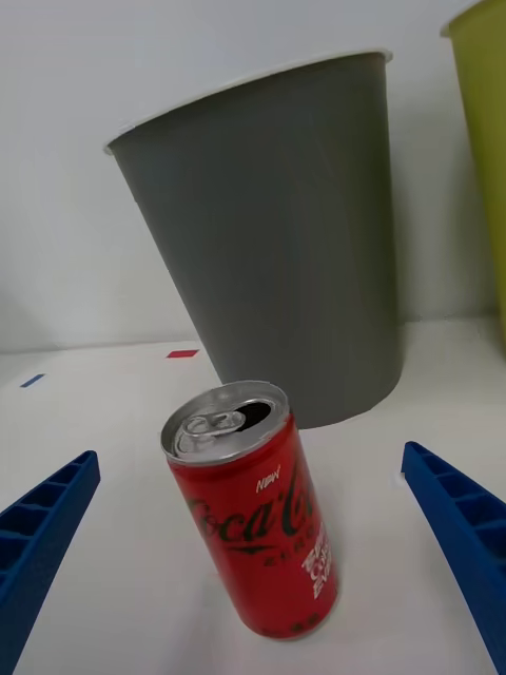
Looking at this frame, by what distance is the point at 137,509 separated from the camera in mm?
286

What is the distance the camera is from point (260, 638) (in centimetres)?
18.4

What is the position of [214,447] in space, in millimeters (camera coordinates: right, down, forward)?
(-13, 39, 149)

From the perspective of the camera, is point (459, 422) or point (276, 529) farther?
point (459, 422)

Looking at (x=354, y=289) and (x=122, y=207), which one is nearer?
(x=354, y=289)

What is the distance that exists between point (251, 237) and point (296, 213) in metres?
0.030

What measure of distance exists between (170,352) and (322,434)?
0.298 m

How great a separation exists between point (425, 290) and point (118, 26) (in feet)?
1.330

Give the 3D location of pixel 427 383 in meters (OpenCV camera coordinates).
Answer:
(0.140, 0.036, 0.329)

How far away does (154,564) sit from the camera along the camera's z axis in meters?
0.238

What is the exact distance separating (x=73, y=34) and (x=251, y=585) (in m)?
0.530

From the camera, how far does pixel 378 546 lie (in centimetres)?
20.9

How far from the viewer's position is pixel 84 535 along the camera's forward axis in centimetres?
27.7

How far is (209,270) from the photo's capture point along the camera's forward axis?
0.879 ft

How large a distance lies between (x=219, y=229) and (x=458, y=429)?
20.0 cm

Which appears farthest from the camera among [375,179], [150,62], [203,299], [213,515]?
[150,62]

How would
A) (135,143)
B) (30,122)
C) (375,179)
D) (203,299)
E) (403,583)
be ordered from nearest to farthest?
(403,583), (135,143), (375,179), (203,299), (30,122)

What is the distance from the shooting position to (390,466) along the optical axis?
25.8 cm

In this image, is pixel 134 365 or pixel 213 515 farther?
pixel 134 365

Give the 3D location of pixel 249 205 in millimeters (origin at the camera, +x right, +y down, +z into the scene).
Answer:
(-1, -76, 234)

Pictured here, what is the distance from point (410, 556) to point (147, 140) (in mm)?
255

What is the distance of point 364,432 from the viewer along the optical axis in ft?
0.967

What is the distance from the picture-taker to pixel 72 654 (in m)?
0.202
